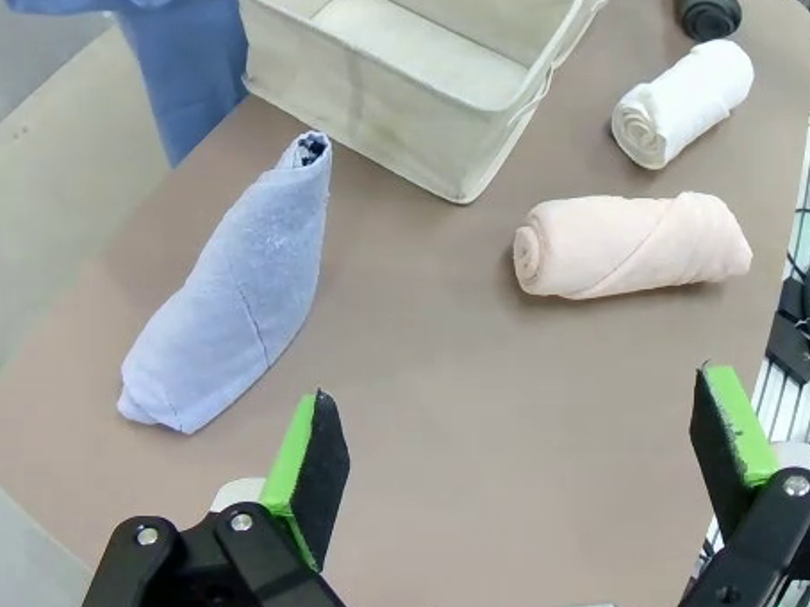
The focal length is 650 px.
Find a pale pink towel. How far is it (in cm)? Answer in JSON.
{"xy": [584, 247], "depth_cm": 54.1}
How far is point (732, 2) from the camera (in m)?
0.79
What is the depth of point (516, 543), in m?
0.47
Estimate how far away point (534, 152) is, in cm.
67.6
